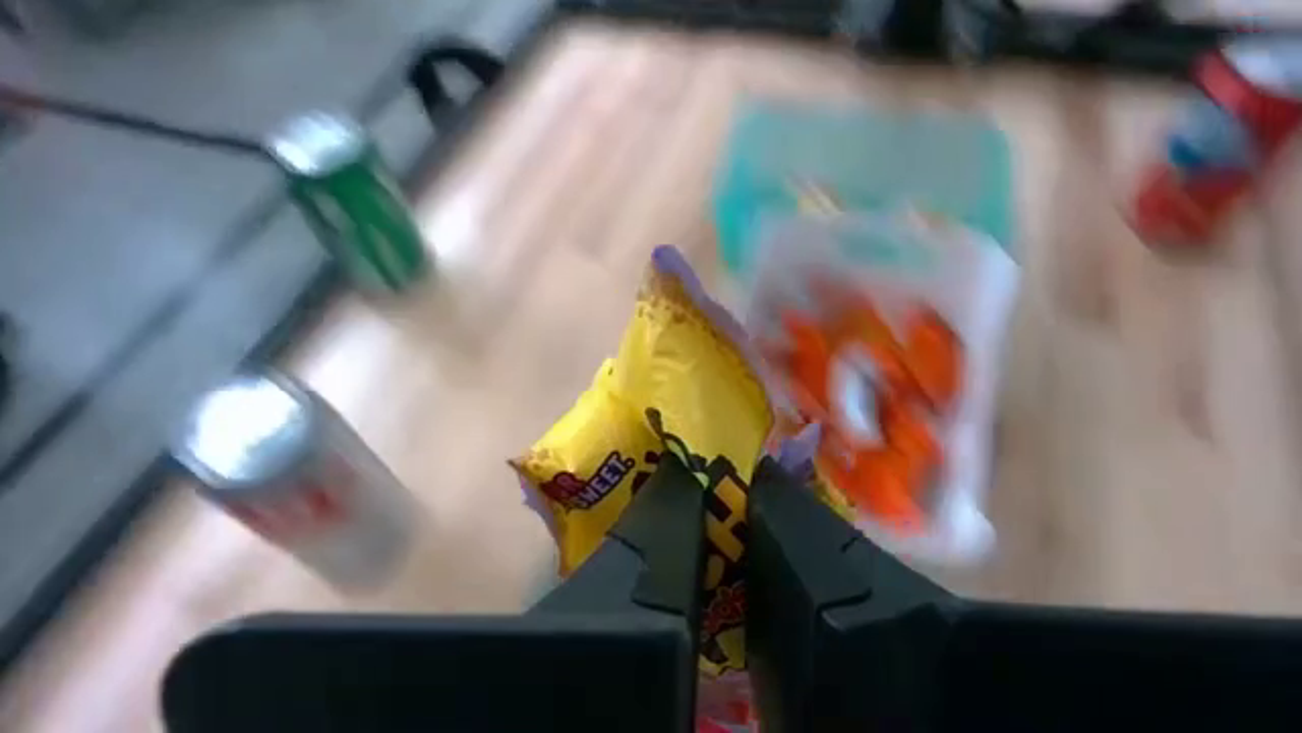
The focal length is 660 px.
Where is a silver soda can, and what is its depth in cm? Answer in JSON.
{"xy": [281, 465], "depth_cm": 28.1}
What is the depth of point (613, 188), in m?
0.550
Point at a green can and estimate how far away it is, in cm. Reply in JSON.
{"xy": [346, 192], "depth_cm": 41.2}
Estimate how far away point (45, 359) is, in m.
1.680
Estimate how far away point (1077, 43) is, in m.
0.576
